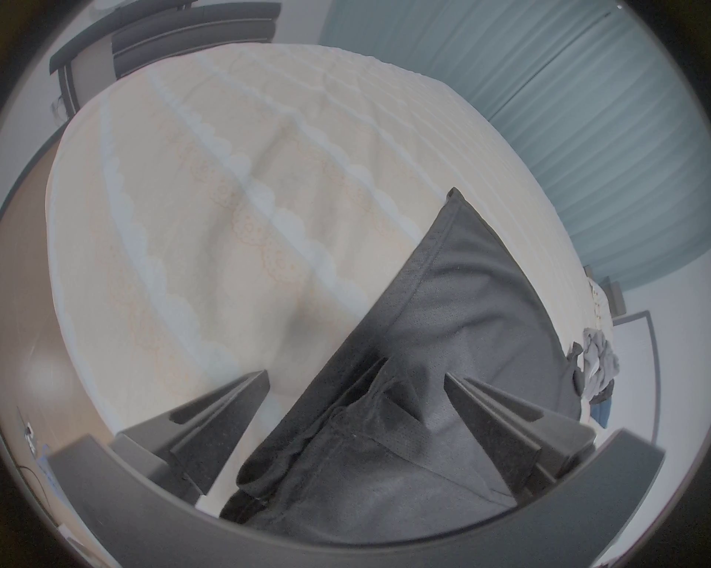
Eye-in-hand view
Need the closer of point (385, 164) and point (376, 268) to the camera.
=> point (376, 268)
Which is the more distant of point (444, 449) and point (426, 147)?
=> point (426, 147)
Checking: how far is point (420, 391) from my camera right now?
=> 4.1 in
I want to know how far point (197, 321) is from the camera.
=> 3.0 in
In this photo, does point (431, 418) lie less than 2.6 in from the point the shot was taken from? True or false?
=> false
Distance between point (420, 391) and point (376, 268) please
=> 3.2 in
What's the spatial distance between point (426, 147) and point (385, 164)?
=> 4.0 in
